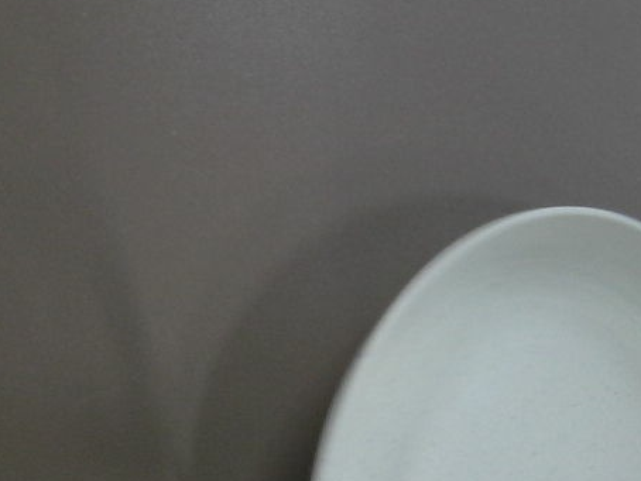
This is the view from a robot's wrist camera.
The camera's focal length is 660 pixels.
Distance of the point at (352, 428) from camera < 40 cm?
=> Yes
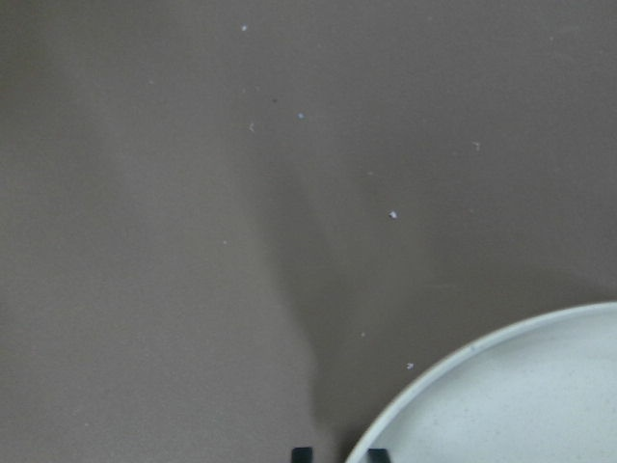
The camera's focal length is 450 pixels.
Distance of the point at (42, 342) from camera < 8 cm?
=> No
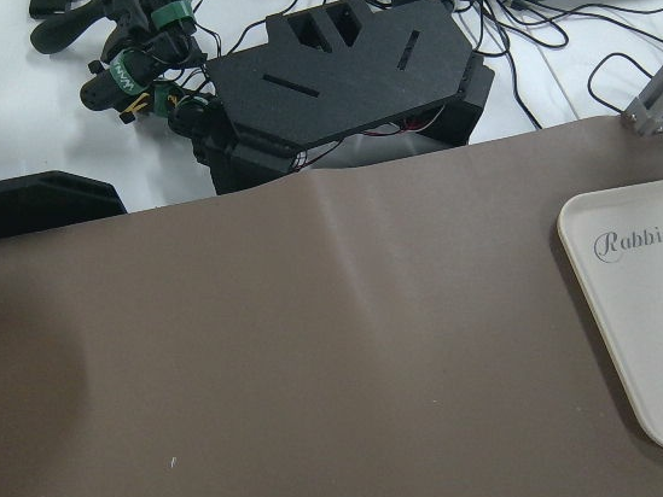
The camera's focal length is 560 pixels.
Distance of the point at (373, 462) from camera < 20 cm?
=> No
